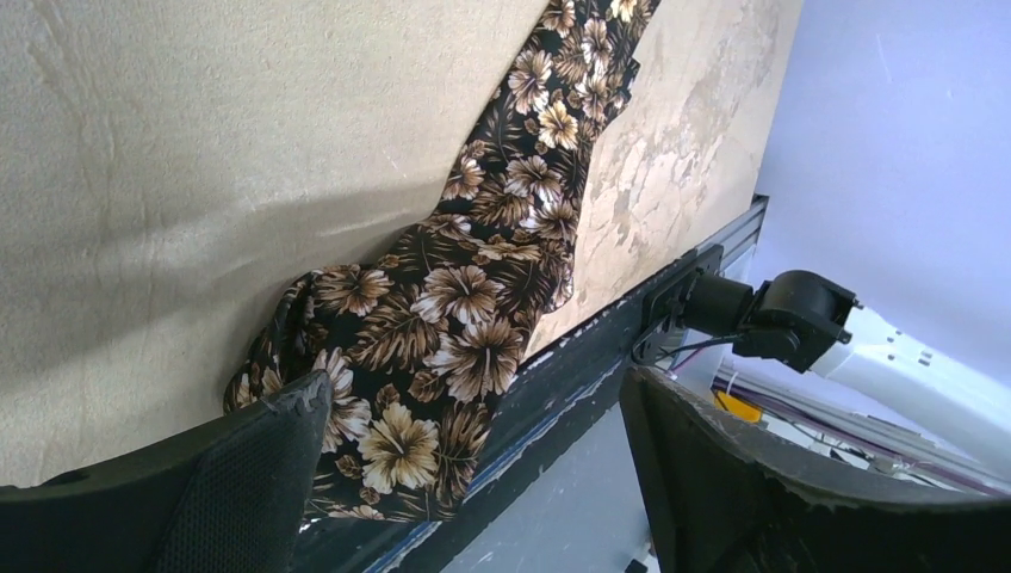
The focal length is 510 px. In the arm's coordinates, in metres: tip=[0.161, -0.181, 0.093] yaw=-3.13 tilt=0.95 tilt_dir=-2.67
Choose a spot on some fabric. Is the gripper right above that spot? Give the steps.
Fabric: at (415, 322)
Spot straight below the gripper: (469, 369)
Offset right in the image ≈ 0.001 m
Offset up in the image ≈ 0.008 m
Image right, in the arm's axes = (cos(yaw), sin(yaw)) = (cos(-3.13), sin(-3.13)) = (-1.000, -0.012)
Image up, in the arm's axes = (-sin(yaw), cos(yaw)) = (0.012, -1.000)
Move = offset right × image right + offset up × image up = 0.001 × (-1.000, -0.012) + 0.008 × (0.012, -1.000) = (-0.001, -0.008) m
Target = tip + move = (0.161, -0.181) + (-0.001, -0.008) = (0.160, -0.189) m
Distance to move = √((-0.001)² + (-0.008)²) = 0.008 m
Lined up (within 0.02 m)? 0.008 < 0.02, so yes
